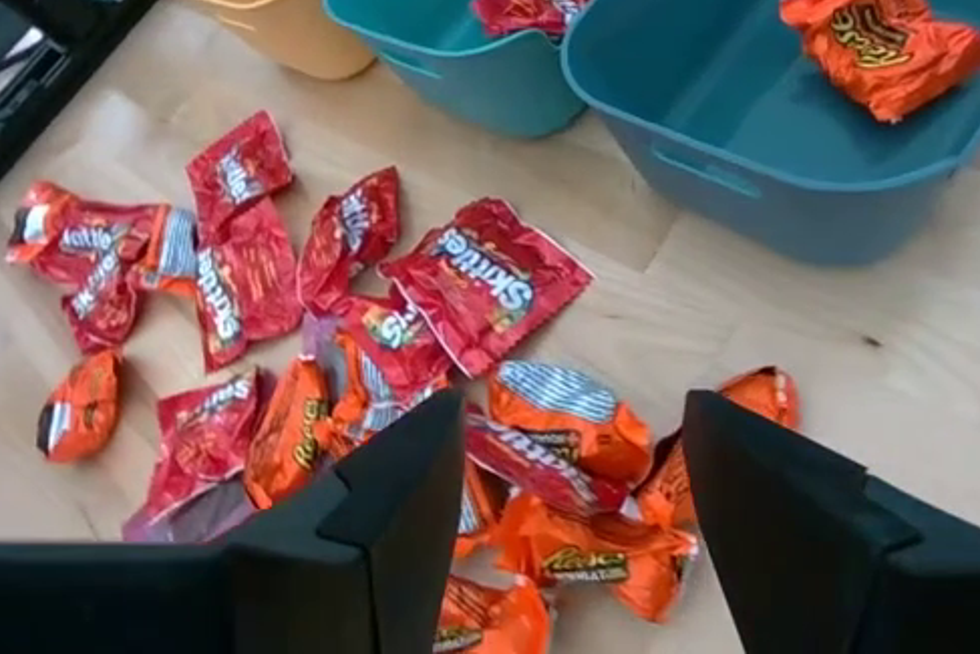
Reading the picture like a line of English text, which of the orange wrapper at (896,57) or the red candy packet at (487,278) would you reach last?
the orange wrapper
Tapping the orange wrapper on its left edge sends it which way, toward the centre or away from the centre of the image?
away from the centre
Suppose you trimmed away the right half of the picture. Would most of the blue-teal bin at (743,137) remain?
no
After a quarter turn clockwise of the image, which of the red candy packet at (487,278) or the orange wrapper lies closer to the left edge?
the red candy packet
